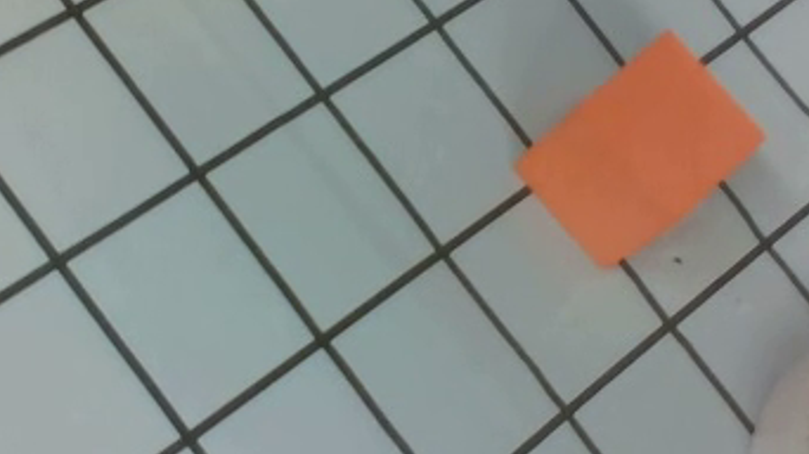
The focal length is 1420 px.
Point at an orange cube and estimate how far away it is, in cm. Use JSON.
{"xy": [661, 135], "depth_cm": 33.1}
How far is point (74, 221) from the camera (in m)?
0.317
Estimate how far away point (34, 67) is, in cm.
32.6
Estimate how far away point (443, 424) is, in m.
0.329
